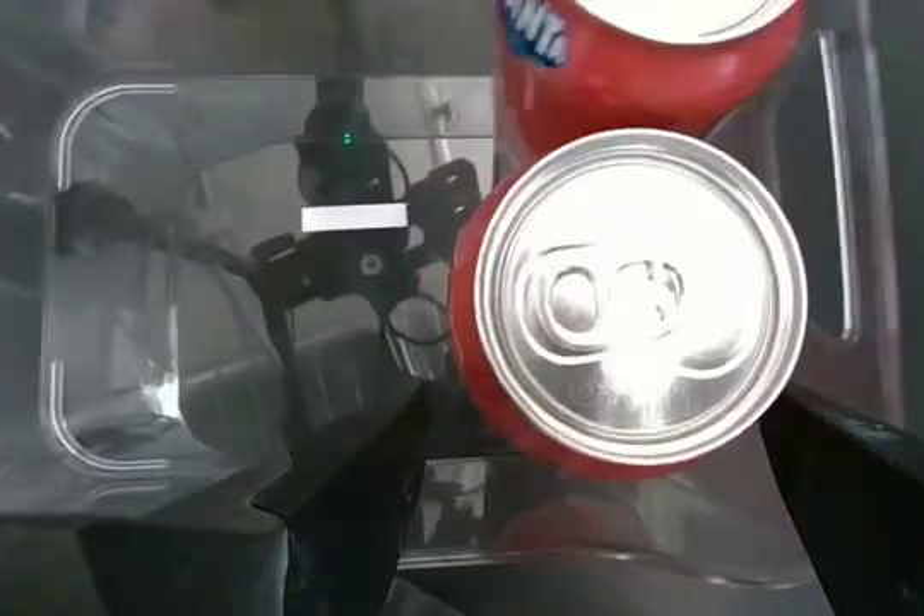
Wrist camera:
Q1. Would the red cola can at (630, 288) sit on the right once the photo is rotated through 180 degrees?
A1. No.

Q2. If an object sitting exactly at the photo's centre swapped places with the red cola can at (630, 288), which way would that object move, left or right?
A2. Right.

